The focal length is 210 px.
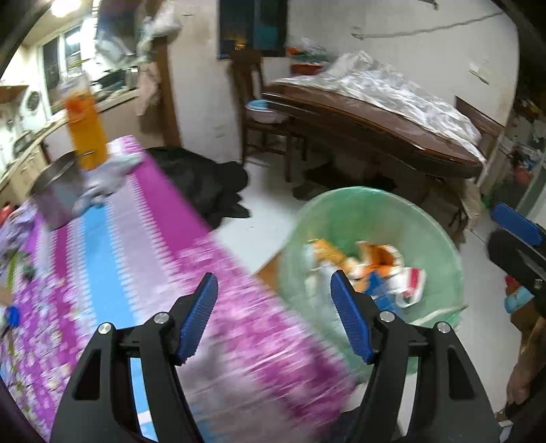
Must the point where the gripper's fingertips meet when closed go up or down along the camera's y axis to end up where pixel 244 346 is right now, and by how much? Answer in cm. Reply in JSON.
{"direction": "down", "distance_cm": 6.6}

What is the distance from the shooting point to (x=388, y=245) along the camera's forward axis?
0.324m

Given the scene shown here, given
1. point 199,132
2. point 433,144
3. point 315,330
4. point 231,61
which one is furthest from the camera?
point 199,132

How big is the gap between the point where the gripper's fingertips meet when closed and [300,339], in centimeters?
7.2

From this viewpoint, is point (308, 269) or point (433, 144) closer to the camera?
point (308, 269)

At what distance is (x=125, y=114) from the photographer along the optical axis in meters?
1.029

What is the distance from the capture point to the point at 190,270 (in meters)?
0.197

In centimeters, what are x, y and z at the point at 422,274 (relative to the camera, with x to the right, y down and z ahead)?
(22.8, 7.7, 25.8)

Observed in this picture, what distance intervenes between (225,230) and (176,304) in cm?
116.9

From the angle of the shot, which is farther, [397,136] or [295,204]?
[295,204]

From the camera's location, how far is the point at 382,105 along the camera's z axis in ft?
2.110

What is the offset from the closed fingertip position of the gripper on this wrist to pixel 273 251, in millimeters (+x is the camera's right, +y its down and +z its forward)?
(-7, 113, 992)

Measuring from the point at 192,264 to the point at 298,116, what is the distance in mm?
657

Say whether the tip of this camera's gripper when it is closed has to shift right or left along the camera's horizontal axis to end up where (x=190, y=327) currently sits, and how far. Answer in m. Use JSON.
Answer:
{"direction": "left", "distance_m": 0.034}

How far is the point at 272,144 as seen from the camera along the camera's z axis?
71.74 inches

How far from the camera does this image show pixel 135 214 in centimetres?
24.8

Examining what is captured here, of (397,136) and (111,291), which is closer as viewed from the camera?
(111,291)

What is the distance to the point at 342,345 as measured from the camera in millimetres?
156

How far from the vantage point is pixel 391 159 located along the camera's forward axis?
51.5 centimetres

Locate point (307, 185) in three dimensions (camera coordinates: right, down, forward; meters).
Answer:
(0.217, -0.259, 1.368)

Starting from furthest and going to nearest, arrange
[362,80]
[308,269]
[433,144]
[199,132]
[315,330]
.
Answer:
[199,132] > [362,80] > [433,144] > [308,269] > [315,330]

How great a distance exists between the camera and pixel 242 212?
51.26 inches

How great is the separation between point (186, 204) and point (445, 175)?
2.194 feet

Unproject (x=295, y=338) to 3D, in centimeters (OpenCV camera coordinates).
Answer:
(1.7, 9.7, 15.8)

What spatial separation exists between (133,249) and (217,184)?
3.712ft

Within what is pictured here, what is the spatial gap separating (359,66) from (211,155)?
1.375m

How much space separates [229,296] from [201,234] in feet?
0.274
